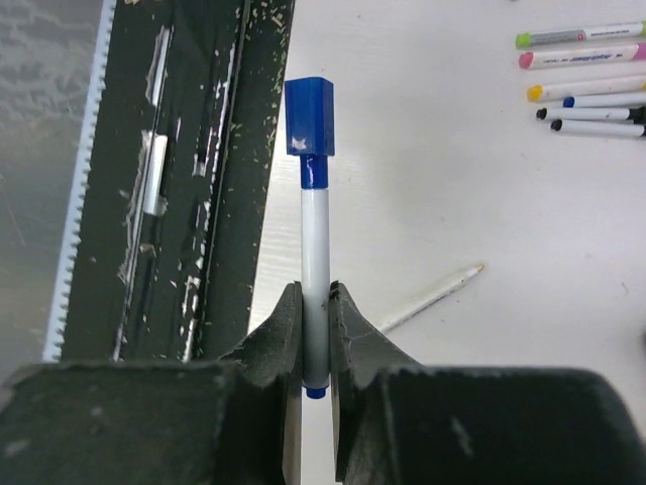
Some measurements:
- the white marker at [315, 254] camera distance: 125mm
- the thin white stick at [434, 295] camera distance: 321mm
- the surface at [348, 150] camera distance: 340mm
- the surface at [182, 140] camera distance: 345mm
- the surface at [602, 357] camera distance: 318mm
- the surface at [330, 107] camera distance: 122mm
